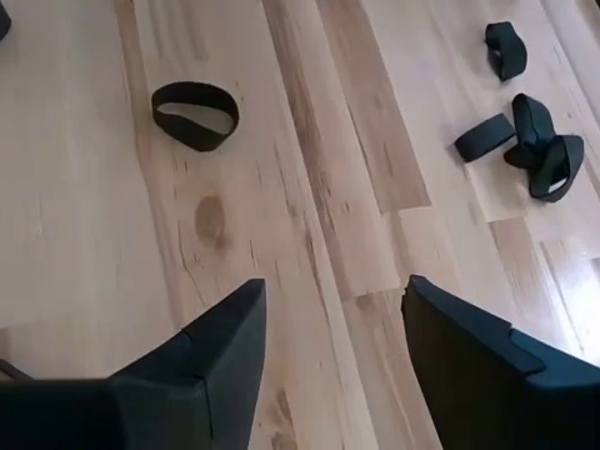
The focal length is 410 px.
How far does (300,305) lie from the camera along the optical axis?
0.753ft

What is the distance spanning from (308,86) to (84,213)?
0.537ft

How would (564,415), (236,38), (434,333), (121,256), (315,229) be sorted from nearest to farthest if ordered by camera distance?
(564,415), (434,333), (121,256), (315,229), (236,38)

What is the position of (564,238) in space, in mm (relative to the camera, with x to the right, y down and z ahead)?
(208, 10, 317)

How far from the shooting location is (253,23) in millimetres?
282

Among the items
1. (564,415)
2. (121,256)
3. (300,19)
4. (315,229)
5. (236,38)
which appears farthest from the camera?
(300,19)

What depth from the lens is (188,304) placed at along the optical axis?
209mm

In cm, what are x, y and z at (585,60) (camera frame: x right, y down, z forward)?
(29.1, -16.7, 41.0)

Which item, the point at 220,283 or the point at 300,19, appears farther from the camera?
the point at 300,19

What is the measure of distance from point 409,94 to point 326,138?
0.087 m

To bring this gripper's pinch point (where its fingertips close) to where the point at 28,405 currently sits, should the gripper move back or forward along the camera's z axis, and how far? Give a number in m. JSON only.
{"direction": "back", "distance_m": 0.074}

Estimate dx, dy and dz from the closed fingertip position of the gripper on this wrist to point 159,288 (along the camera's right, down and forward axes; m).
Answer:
(-0.082, 0.013, 0.098)

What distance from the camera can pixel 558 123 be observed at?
0.361m

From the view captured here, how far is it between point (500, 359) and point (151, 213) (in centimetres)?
19.2

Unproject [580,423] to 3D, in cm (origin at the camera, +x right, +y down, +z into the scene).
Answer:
(3.3, 2.3, 4.7)

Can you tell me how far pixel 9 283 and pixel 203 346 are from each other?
0.168 metres

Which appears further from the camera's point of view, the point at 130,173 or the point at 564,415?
the point at 130,173

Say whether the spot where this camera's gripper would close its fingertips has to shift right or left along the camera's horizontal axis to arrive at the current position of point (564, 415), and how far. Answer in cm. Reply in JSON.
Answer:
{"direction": "right", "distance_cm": 2.2}

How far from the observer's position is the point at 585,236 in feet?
1.070

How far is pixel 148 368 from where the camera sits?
6.0 cm

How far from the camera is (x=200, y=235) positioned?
0.223 m

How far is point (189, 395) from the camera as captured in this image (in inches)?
2.01

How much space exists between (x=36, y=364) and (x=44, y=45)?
17.2 cm

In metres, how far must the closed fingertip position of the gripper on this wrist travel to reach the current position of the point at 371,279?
0.145

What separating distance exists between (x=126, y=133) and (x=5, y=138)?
58 mm

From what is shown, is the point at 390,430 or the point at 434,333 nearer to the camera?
the point at 434,333

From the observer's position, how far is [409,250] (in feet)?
0.870
